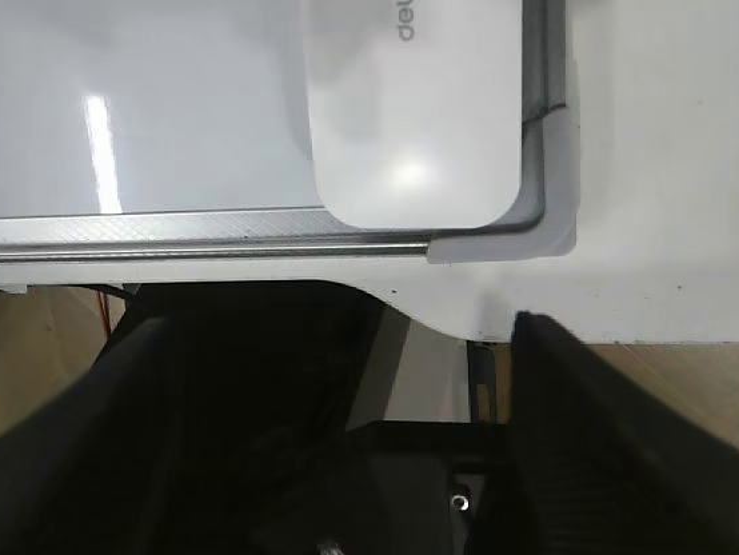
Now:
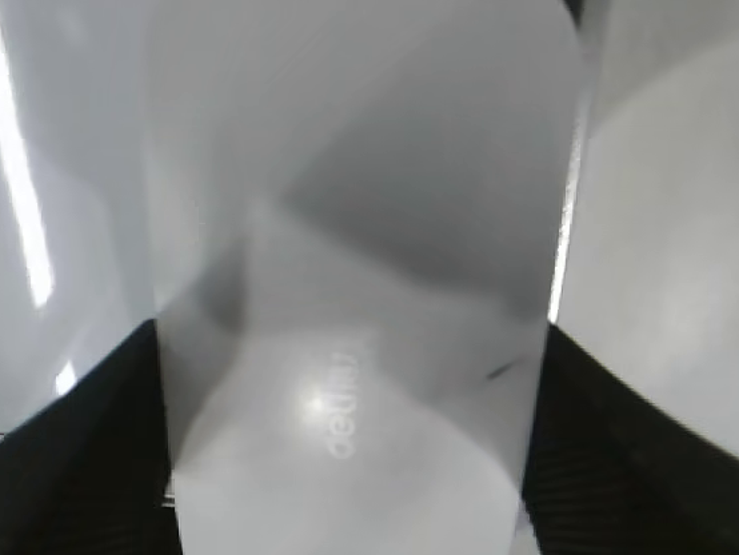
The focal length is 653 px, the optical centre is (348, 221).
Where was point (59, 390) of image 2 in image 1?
[185, 170]
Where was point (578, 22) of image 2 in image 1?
out of view
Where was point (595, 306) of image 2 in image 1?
[600, 46]
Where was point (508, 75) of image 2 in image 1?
out of view
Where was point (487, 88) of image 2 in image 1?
out of view
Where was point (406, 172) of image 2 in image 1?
out of view
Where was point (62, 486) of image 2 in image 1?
on the gripper
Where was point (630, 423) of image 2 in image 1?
on the gripper
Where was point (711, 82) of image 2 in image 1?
out of view
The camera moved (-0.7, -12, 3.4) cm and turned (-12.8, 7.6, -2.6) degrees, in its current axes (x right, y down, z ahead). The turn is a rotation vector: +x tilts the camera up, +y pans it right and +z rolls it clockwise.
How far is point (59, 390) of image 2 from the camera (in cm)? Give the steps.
Same point in image 1: (185, 170)
Lens distortion: small
Corrected for the turn = (185, 170) rotated by (12.8, -7.6, 2.6) degrees = (85, 2)
Disparity in y = 2 - 390 = -388 px
Pixels from centre = 2 - 221 = -219 px
Depth = (focal length * move down - pixels from centre * move ahead) / disparity = (653 * (-12) - (-219) * 3.4) / (-388) = (-7836 - (-744.6)) / (-388) = -7091.4 / (-388) = 18.3 cm
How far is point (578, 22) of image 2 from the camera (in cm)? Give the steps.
Same point in image 1: out of view, so can't triangulate
Depth ≈ 13.3 cm
